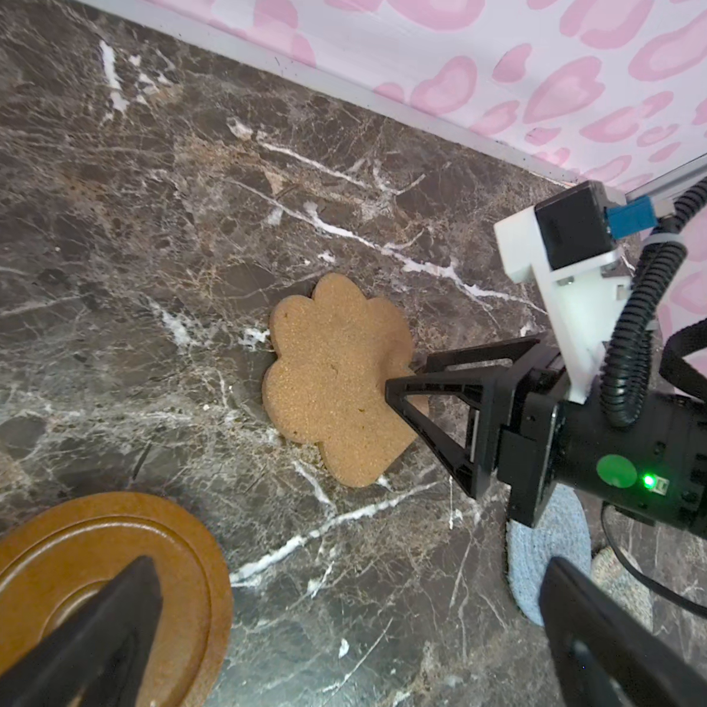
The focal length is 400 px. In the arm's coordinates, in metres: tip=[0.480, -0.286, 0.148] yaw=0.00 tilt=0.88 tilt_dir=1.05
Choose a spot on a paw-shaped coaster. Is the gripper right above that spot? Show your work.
Paw-shaped coaster: at (333, 379)
Where the gripper would land: (208, 522)
Error right in the image ≈ 0.067 m
Error up in the image ≈ 0.075 m
Image right, in the arm's axes = (cos(yaw), sin(yaw)) = (cos(0.00), sin(0.00)) = (1.000, 0.000)
Image up, in the arm's axes = (-sin(yaw), cos(yaw)) = (0.000, 1.000)
Move = error right × image right + error up × image up = 0.067 × (1.000, 0.000) + 0.075 × (0.000, 1.000) = (0.067, 0.075) m
Target = tip + move = (0.480, -0.286) + (0.067, 0.075) = (0.547, -0.211) m
Distance to move = √(0.067² + 0.075²) = 0.101 m
Lined up (within 0.02 m)? 0.101 ≥ 0.02, so no
